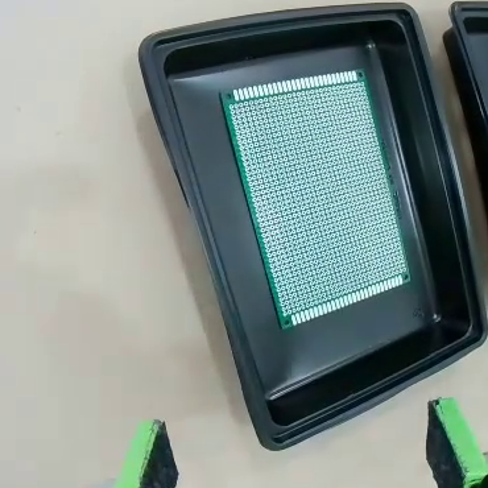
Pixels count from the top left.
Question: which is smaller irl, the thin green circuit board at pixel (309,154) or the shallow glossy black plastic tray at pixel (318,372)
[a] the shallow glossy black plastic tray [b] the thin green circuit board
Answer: b

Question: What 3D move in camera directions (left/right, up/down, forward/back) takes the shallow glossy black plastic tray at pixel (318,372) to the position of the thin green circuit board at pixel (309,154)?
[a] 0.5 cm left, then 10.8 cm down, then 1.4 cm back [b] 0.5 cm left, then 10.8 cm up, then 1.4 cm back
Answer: b

